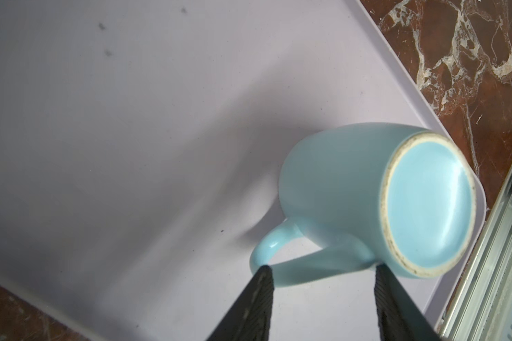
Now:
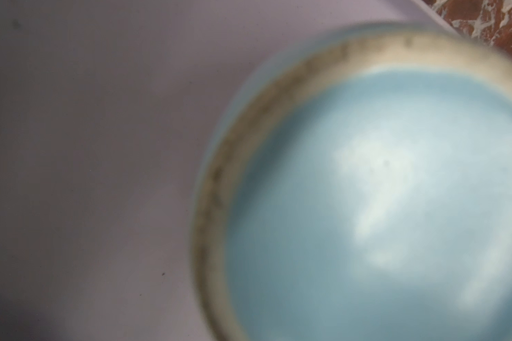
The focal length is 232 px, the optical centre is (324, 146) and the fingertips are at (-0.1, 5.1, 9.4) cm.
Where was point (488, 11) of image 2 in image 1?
[436, 101]
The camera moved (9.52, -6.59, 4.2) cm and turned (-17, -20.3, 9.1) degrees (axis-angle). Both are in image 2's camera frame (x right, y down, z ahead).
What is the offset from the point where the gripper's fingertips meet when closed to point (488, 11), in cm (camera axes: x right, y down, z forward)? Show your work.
Same point in image 1: (436, 101)
Lens distortion: small
Without the rotation = (436, 101) rotated by (17, 20.3, -9.1) degrees = (575, -43)
Disparity in x = 575 - 488 = 87 px
Pixels from centre = 575 - 324 = 251 px
Depth = (focal length * move right - pixels from centre * move ahead) / disparity = (232 * 9.52 - 251 * 4.2) / 87 = (2208.64 - 1054.2) / 87 = 1154.44 / 87 = 13.3 cm
Right of the camera: about 9.4 cm
Down from the camera: about -7.3 cm
Offset = (right, down, depth) - fingertips = (9.4, -7.3, 13.3) - (-0.1, 5.1, 9.4) = (9.5, -12.4, 3.9) cm
Is that point where the fingertips would close? no
